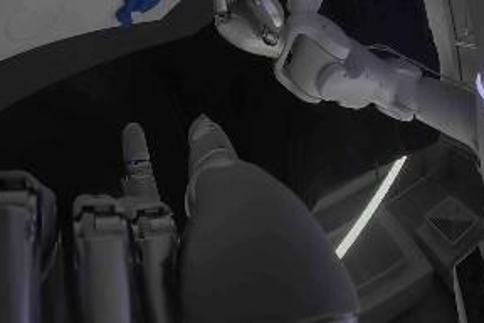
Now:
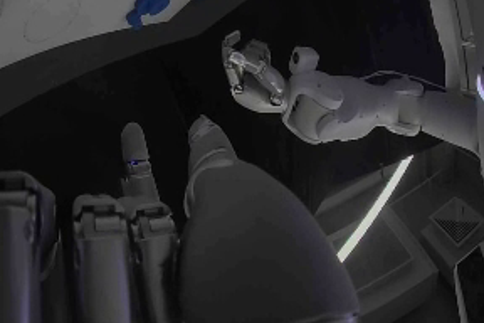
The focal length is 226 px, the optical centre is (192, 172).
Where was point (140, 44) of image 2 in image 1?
[132, 44]
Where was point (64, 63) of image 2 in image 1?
[52, 62]
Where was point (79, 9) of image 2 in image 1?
[65, 5]
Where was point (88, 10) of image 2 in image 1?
[74, 7]
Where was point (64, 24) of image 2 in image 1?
[50, 21]
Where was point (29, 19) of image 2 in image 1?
[11, 16]
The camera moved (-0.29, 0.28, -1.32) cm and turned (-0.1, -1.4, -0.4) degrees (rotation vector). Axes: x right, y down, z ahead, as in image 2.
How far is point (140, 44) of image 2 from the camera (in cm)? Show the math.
In image 1: (132, 44)
Lens distortion: too large to triangulate
Depth ≈ 47.1 cm
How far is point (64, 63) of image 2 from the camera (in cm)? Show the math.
In image 1: (52, 62)
Lens distortion: too large to triangulate
Depth ≈ 29.6 cm
